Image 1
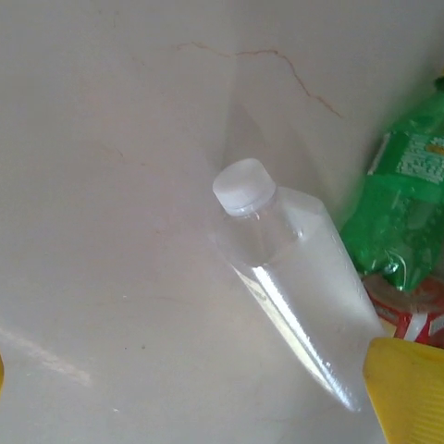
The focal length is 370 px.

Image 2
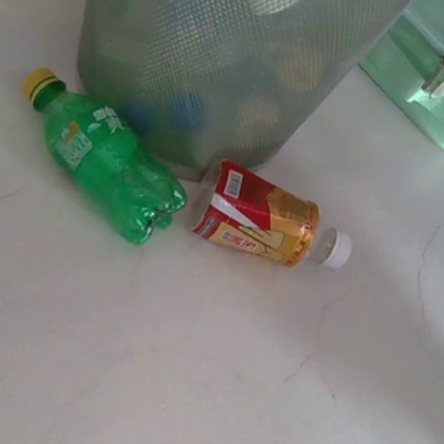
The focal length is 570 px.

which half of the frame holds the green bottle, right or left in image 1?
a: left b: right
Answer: b
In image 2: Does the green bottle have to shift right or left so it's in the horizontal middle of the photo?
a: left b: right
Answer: b
